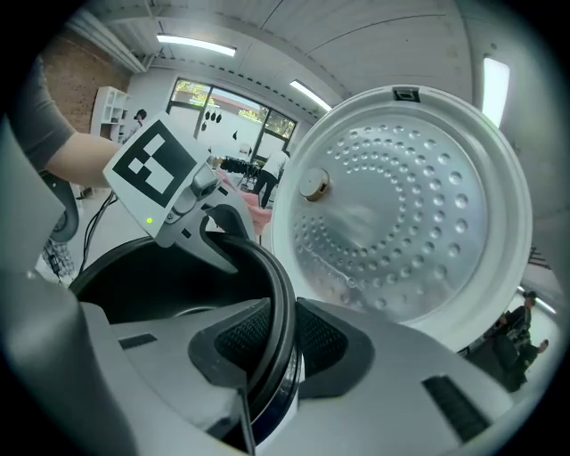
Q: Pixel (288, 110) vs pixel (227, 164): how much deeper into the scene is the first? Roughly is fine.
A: 0.6 meters
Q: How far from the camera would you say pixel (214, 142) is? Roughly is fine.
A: 3.0 meters
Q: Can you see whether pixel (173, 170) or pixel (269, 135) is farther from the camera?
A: pixel (269, 135)
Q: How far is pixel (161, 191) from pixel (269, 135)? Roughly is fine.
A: 4.5 meters
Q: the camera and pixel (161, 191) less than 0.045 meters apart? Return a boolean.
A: false
